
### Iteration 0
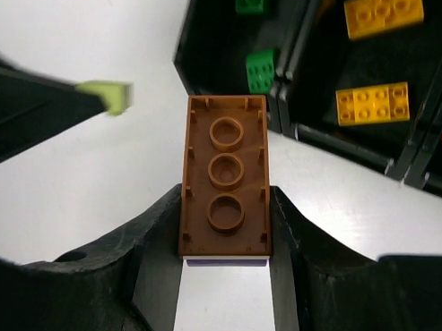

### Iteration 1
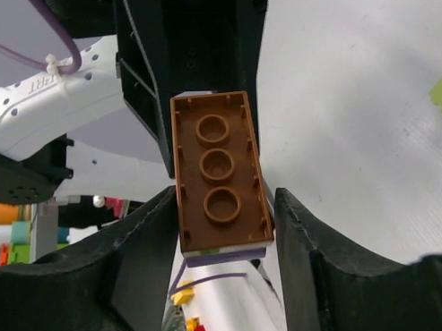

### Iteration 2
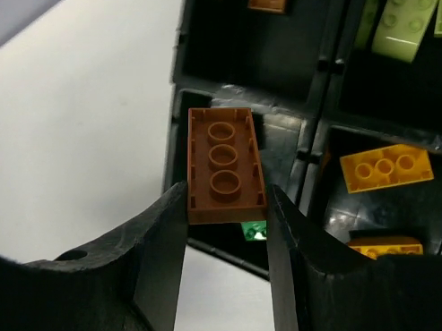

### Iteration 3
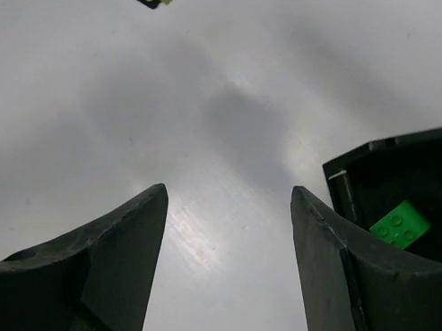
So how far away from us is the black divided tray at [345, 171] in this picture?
Its depth is about 12.2 inches.

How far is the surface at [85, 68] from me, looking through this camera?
Roughly 19.2 inches.

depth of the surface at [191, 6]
Maybe 17.6 inches.

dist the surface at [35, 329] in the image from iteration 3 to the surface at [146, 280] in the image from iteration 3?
I'd say 2.5 inches.

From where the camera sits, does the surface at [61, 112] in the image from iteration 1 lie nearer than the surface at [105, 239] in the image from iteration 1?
no

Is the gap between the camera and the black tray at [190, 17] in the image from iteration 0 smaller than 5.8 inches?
no

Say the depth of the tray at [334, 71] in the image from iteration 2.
The tray at [334, 71] in the image from iteration 2 sits about 8.5 inches away.

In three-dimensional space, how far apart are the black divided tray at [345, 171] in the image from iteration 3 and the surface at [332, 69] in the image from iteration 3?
Close to 5.0 inches.

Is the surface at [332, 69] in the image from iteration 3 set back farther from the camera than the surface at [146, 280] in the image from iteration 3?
yes

